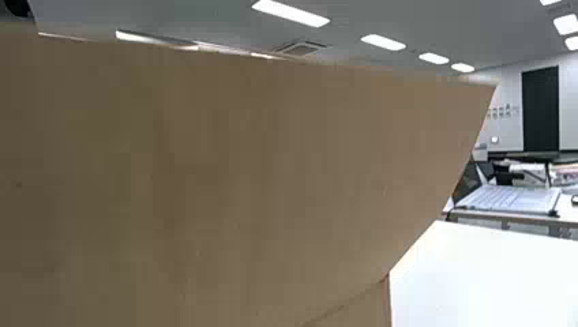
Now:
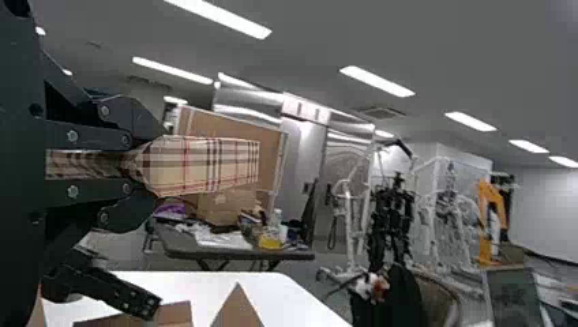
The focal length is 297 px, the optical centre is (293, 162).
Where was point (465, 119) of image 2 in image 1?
[380, 41]
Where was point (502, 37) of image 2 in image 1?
out of view
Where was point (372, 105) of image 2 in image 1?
[290, 41]
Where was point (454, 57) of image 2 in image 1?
out of view
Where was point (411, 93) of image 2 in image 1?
[325, 20]
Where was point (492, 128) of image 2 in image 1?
[403, 46]
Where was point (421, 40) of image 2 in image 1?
out of view
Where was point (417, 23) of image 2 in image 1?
out of view
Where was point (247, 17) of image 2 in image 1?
out of view
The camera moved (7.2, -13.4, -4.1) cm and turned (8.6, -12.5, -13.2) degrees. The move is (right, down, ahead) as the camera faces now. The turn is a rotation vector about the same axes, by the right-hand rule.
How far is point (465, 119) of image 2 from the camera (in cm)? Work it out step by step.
Match in image 1: (380, 41)
Lens distortion: small
Without the rotation = (380, 41) rotated by (-8.6, 12.5, 13.2) degrees = (473, 112)
Parallax in x = 473 − 465 = 8 px, too small to triangulate
Depth ≈ 517.1 cm
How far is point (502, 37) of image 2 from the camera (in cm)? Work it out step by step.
Match in image 1: out of view, so can't triangulate
Depth ≈ 276.9 cm
